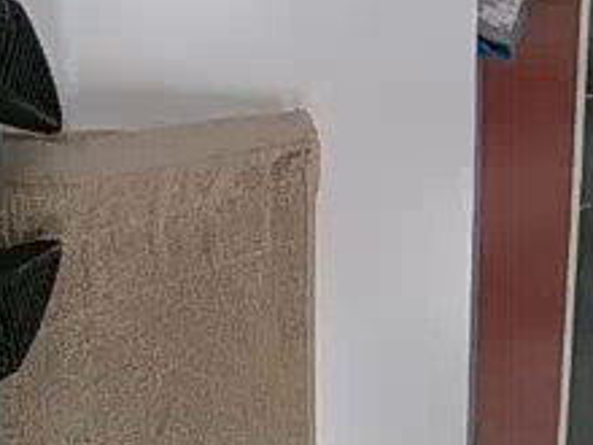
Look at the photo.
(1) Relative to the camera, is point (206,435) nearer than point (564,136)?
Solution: Yes.
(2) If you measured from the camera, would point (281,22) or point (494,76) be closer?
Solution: point (281,22)
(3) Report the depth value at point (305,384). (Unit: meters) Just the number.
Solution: 0.337
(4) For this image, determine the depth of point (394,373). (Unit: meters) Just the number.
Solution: 0.401
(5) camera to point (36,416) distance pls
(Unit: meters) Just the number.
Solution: 0.239
